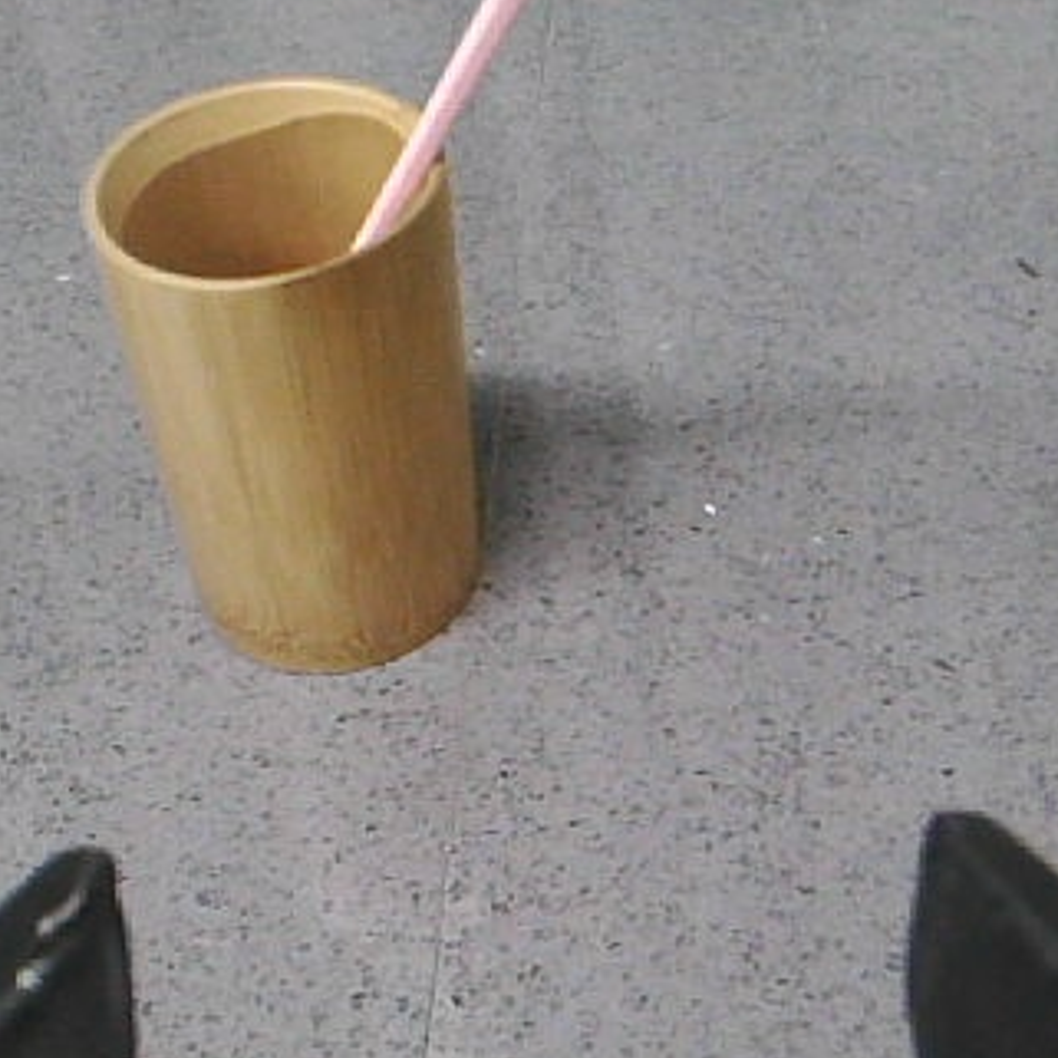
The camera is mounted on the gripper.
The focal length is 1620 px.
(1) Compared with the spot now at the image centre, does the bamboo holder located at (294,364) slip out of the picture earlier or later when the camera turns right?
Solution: earlier
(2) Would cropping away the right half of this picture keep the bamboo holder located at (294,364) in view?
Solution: yes
